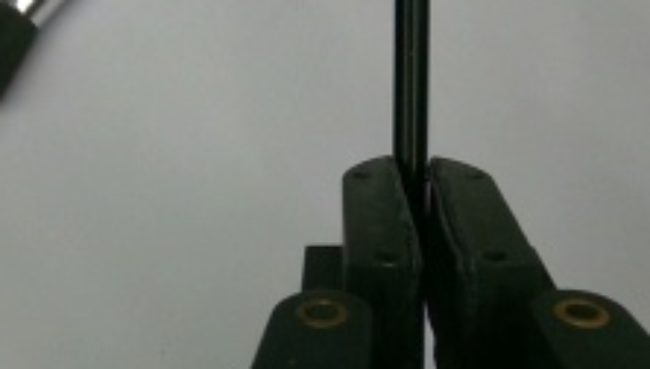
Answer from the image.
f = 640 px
Checking the spot at pixel [467, 150] against the thin brush at [411, 42], the one with less depth is the thin brush at [411, 42].
Judging by eye, the spot at pixel [209, 250] is 18.2 cm from the camera.
The spot at pixel [323, 65] lies at roughly 19.3 cm from the camera.
From the lens, the spot at pixel [191, 30] is about 20.0 cm away.
Judging by eye, the spot at pixel [7, 183] is 19.3 cm from the camera.
